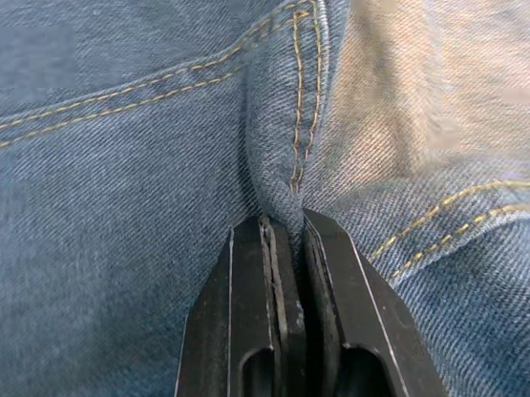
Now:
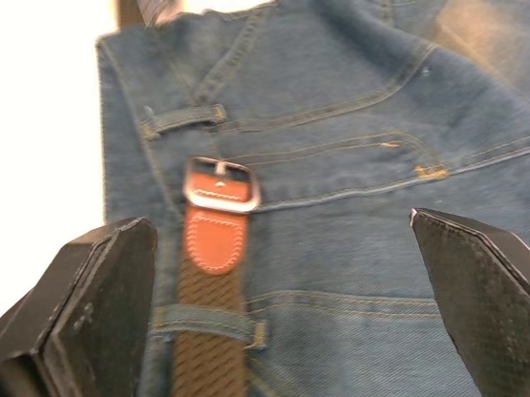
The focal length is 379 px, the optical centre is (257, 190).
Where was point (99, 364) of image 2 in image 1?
on the gripper
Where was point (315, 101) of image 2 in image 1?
out of view
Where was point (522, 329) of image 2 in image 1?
on the gripper
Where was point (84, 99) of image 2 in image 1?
out of view
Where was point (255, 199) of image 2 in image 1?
out of view
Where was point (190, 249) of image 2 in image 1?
out of view
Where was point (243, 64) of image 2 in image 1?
out of view
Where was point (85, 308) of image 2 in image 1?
on the gripper
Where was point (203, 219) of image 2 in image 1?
out of view
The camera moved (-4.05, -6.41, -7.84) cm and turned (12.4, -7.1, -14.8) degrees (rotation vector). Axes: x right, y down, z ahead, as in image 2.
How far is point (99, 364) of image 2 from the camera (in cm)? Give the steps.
Same point in image 1: it moves with the camera, so can't triangulate
Estimated depth ≈ 6.4 cm
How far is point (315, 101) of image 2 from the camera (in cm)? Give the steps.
Same point in image 1: out of view, so can't triangulate
Estimated depth ≈ 26.5 cm
